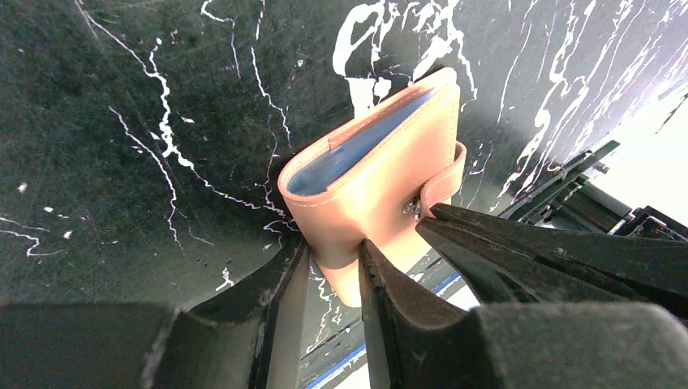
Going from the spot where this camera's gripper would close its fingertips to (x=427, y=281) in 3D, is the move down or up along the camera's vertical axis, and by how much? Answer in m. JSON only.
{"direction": "down", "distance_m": 0.059}

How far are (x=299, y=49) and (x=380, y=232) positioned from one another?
0.08 metres

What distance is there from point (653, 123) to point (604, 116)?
0.29 m

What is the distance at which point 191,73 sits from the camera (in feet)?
0.26

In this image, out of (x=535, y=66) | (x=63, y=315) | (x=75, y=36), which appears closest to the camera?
(x=63, y=315)

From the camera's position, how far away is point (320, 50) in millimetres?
96

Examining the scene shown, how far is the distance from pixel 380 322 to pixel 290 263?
4.1 centimetres

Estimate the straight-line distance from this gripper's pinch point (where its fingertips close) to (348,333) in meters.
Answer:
0.15

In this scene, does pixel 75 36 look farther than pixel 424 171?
No

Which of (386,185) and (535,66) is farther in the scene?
(535,66)

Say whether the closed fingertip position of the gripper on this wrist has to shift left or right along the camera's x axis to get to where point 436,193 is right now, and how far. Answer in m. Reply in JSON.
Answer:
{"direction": "right", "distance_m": 0.045}

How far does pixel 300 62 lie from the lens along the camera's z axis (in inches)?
3.73

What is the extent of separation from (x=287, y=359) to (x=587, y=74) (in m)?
0.26

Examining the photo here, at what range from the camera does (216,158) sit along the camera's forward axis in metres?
0.10

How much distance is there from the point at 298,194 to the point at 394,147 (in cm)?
3.4

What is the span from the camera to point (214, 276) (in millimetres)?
130

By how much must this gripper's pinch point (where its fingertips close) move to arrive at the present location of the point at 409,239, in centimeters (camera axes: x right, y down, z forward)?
(3.7, 0.2, 1.8)

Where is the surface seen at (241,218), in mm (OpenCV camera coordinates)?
(-33, 7, 119)

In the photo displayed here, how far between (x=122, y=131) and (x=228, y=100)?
2.5cm

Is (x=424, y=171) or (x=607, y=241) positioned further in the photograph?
(x=424, y=171)

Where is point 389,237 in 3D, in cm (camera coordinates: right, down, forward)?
(2.2, 1.7, 15.0)

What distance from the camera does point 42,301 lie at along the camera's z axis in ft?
0.31

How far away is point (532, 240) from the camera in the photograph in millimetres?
114

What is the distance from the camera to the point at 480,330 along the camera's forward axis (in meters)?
0.03

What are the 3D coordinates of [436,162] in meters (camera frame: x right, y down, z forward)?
(0.039, -0.014, 0.139)

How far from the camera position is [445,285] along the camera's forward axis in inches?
14.04

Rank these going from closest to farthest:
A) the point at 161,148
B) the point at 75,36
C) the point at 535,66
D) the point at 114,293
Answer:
the point at 75,36 → the point at 161,148 → the point at 114,293 → the point at 535,66
